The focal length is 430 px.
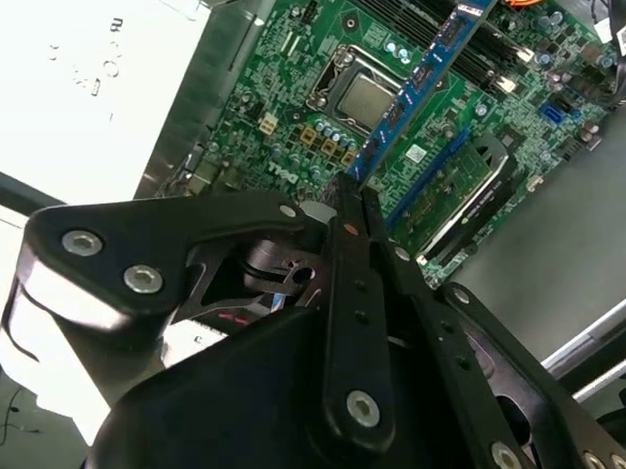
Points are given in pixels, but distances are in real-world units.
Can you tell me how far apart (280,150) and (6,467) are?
2509 millimetres

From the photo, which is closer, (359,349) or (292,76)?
(359,349)

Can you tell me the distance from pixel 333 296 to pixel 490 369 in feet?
0.163

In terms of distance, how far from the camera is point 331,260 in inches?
4.18

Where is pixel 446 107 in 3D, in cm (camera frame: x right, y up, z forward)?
(9.9, 9.3, 30.9)

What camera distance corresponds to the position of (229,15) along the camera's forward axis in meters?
0.198

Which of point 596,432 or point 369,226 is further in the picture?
point 369,226

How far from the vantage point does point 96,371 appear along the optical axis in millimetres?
69

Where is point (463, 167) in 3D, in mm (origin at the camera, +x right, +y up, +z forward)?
(104, 46, 288)

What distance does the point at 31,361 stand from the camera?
82 mm

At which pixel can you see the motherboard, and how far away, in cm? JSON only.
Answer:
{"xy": [445, 103], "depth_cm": 30.7}

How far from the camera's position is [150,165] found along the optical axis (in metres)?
0.200

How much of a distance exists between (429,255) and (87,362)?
0.257 metres

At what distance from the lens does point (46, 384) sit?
81 millimetres

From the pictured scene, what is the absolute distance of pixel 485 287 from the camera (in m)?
0.340

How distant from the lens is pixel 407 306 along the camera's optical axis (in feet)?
0.342

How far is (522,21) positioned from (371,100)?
110mm

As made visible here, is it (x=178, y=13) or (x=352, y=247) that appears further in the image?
(x=178, y=13)
